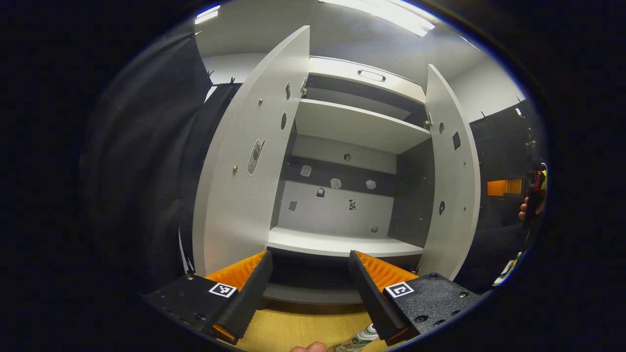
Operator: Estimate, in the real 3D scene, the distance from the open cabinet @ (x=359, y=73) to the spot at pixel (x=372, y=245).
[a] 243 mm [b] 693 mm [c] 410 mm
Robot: [b]
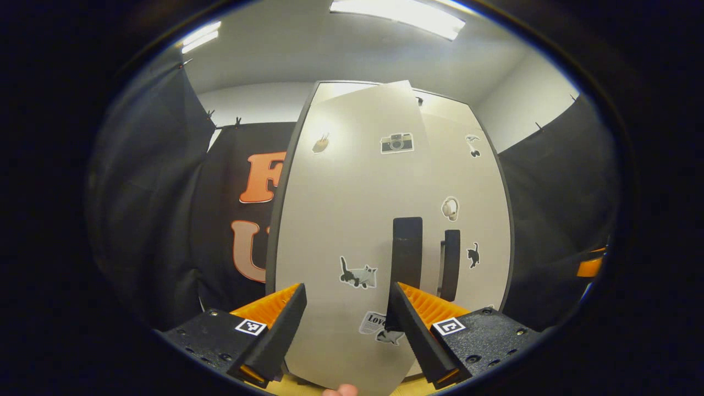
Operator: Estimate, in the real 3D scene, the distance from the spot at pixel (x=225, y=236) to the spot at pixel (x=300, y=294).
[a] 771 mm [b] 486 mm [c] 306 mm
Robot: [a]
